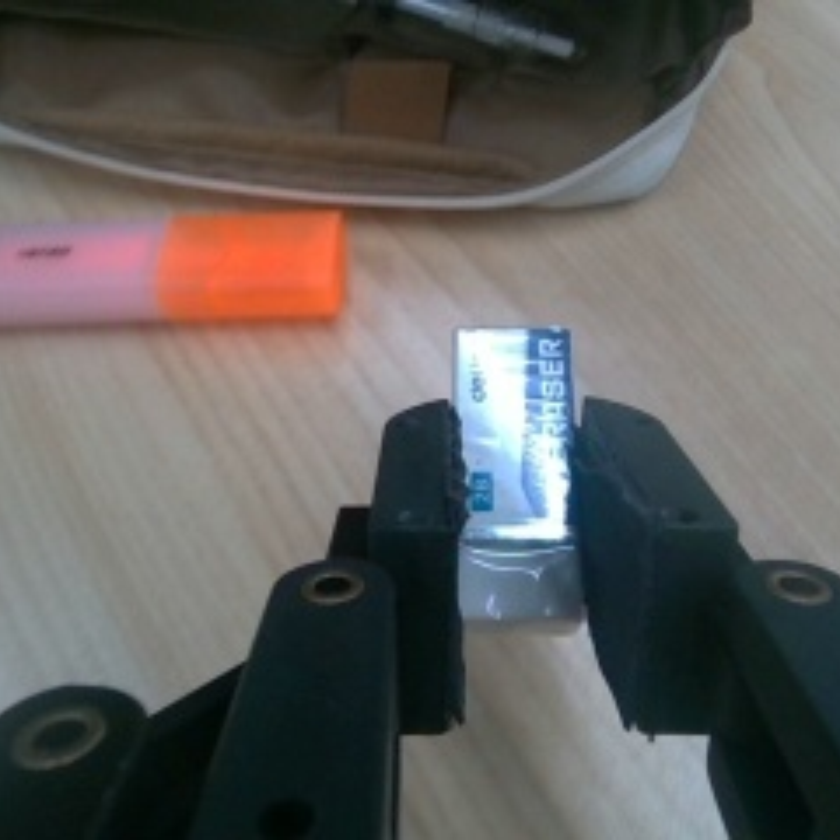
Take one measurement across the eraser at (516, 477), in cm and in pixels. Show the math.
Physical size: about 3.5 cm
Opposite edges: (511, 332), (521, 622)
Size in pixels = sqrt((521 - 511)^2 + (622 - 332)^2) = 290 px
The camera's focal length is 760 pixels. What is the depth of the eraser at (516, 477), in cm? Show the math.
Distance = focal length * physical size / size in pixels = 760 * 3.5 / 290 = 9.2 cm
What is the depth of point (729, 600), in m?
0.07
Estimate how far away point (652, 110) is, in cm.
18.8
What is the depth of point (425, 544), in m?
0.07
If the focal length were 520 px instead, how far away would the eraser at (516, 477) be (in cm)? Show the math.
Distance = focal length * physical size / size in pixels = 520 * 3.5 / 290 = 6.3 cm
